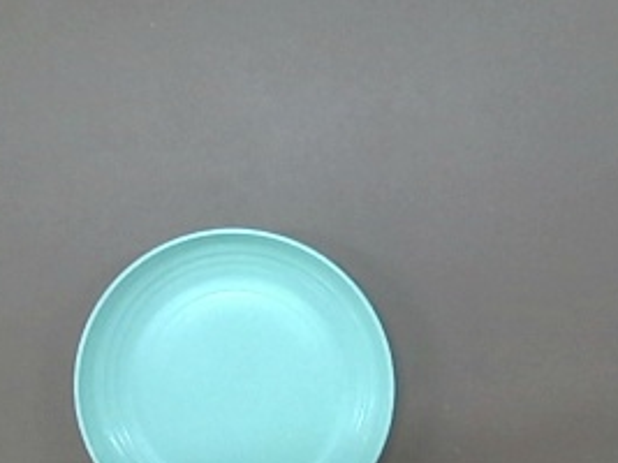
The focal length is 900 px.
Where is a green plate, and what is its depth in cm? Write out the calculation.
Pixel: (237, 364)
Edge pixels: (75, 387), (392, 387)
Size in pixels = 392 - 75 = 317 px
Physical size: about 19.6 cm
Distance = focal length * physical size / size in pixels = 900 * 19.6 / 317 = 55.6 cm
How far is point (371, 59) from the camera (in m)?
0.557
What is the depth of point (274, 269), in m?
0.562
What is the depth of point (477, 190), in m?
0.563
